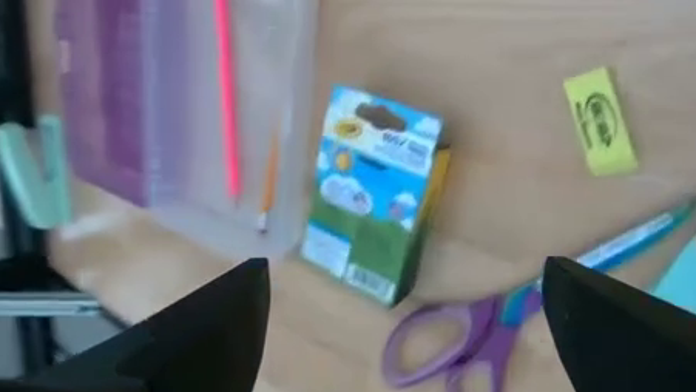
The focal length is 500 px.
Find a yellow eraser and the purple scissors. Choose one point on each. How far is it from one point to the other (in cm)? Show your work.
Yellow eraser: pixel (590, 88), depth: about 22.9 cm
Purple scissors: pixel (494, 317), depth: about 27.7 cm
Difference across the image: about 12.1 cm
Depth difference = 27.7 - 22.9 = 4.8 cm
Straight-line distance = sqrt(difference across the image^2 + depth difference^2) = sqrt(12.1^2 + 4.8^2) = 13.0 cm
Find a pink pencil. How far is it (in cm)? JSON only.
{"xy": [226, 71], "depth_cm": 35.4}
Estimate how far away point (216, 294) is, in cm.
8.5
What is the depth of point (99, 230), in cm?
52.6
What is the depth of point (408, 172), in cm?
26.5
